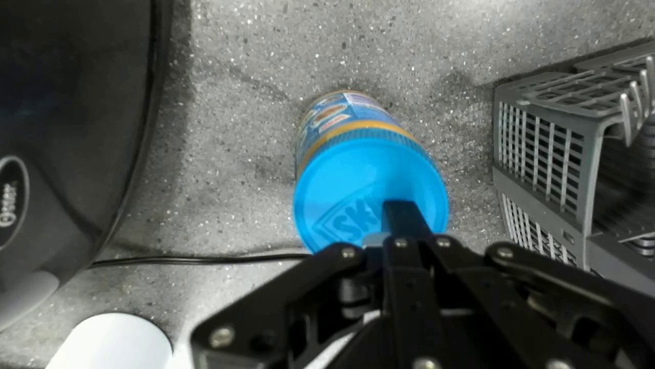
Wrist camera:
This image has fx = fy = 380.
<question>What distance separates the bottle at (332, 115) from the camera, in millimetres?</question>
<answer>Estimated at 211 mm.</answer>
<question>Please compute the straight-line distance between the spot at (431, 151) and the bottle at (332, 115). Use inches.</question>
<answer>It comes to 4.9 in.</answer>
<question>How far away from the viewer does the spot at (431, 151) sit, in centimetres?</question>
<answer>Close to 30.6 cm.</answer>
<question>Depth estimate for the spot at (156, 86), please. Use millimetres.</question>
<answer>The spot at (156, 86) sits about 237 mm away.</answer>
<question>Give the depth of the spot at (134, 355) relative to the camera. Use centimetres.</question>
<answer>It's roughly 31.5 cm from the lens.</answer>
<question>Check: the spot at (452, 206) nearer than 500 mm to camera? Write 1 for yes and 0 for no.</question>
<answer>1</answer>
